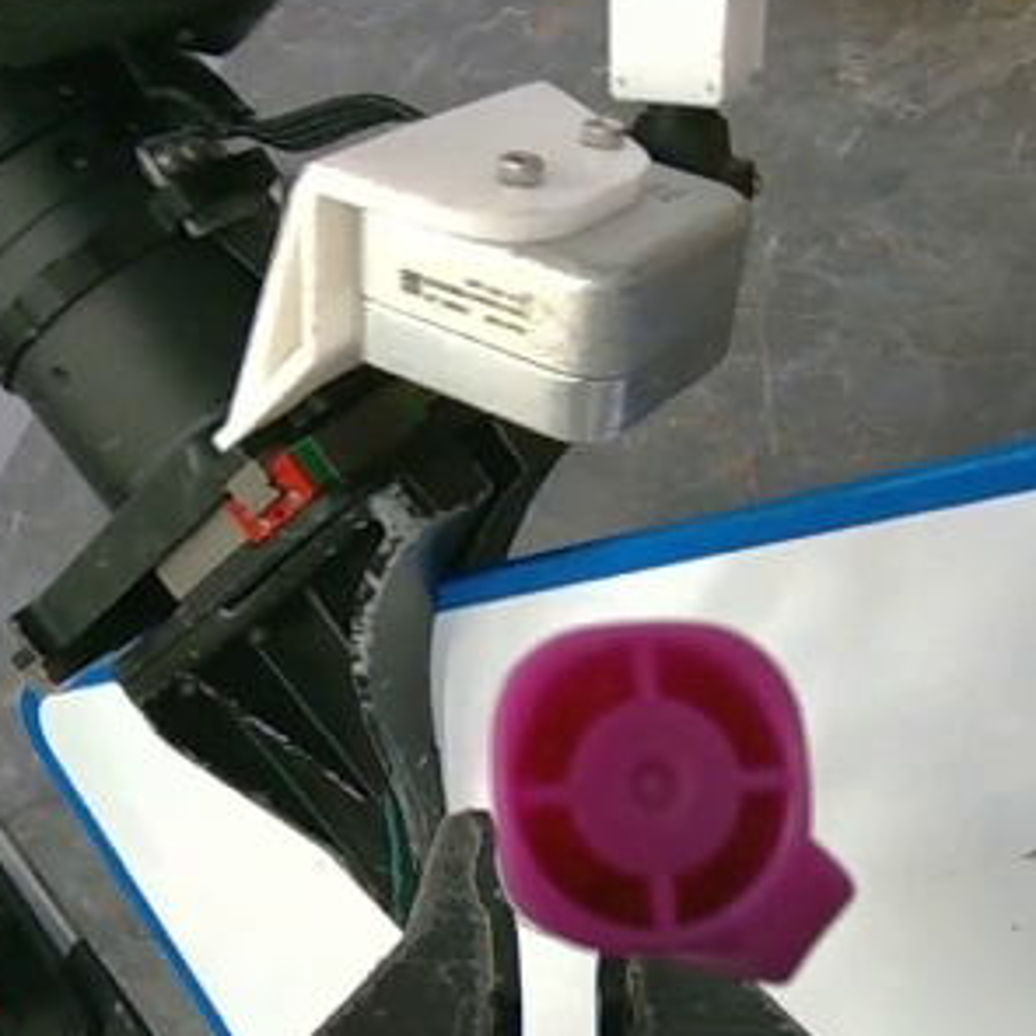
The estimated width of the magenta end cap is 0.7 inches.
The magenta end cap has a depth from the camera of 3.1 inches.
